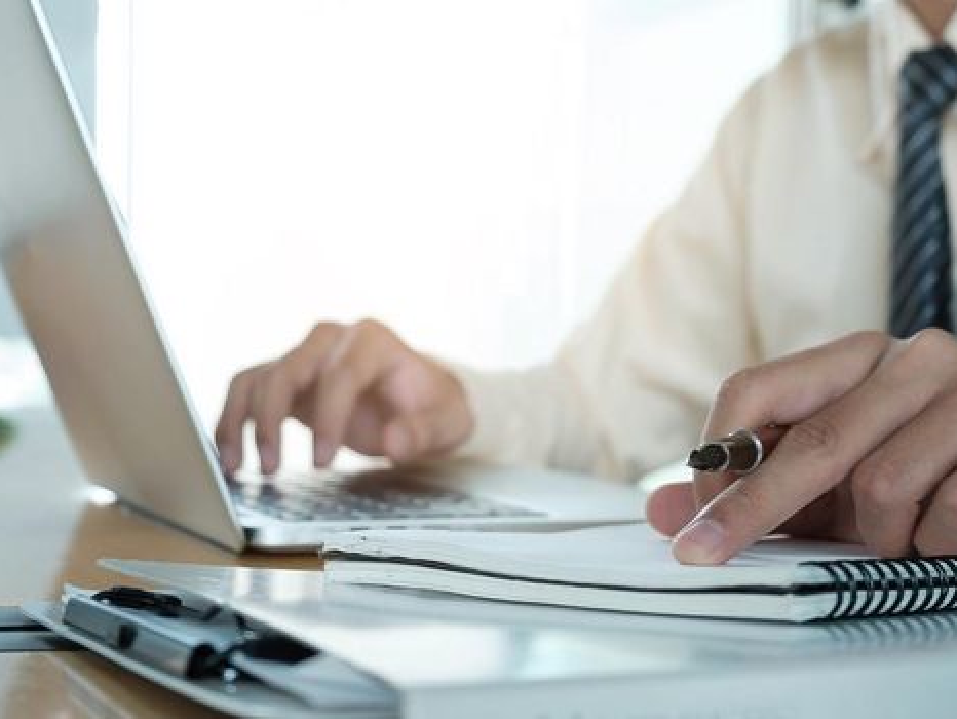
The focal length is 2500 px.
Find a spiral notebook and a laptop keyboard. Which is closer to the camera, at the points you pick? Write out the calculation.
Spiral notebook: pixel (723, 586), depth: about 60.2 cm
Laptop keyboard: pixel (362, 500), depth: about 91.4 cm
Depths: 60.2 < 91.4
Closer: spiral notebook
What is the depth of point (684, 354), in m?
1.249
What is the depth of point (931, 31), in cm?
109.4
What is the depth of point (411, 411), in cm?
107.6
